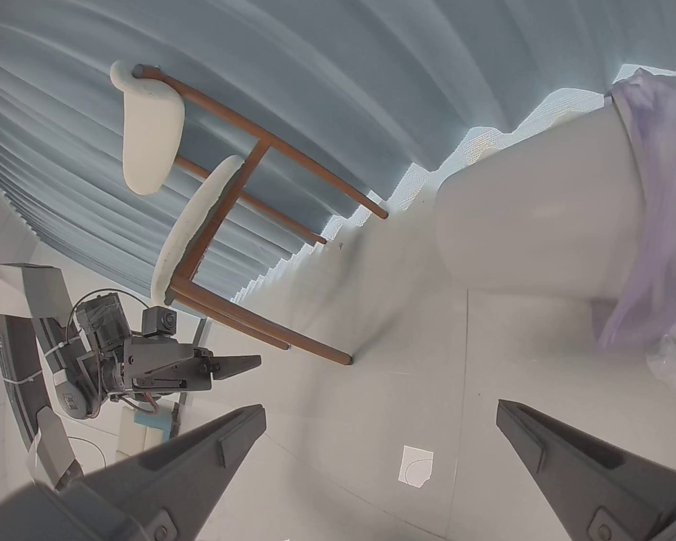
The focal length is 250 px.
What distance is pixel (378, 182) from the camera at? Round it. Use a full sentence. The image puts pixel (378, 182) at a depth of 29 inches.
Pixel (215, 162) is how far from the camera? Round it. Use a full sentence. Pixel (215, 162) appears at a camera distance of 30 inches.
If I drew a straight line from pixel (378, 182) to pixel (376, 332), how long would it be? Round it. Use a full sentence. Measured point to point, pixel (378, 182) and pixel (376, 332) are 17 inches apart.
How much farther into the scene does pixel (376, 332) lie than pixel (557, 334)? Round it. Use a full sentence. The extra depth of pixel (376, 332) over pixel (557, 334) is 13 inches.
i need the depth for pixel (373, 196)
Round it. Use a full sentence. The distance between the lens and pixel (373, 196) is 29 inches.
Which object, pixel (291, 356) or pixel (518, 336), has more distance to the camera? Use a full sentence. Looking at pixel (291, 356) and pixel (518, 336), the one further back is pixel (291, 356).
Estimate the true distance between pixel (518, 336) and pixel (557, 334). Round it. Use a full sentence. The vector from pixel (518, 336) to pixel (557, 334) has a length of 2 inches.
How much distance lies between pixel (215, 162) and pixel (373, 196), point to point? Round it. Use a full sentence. The segment joining pixel (215, 162) and pixel (373, 196) has a length of 21 inches.
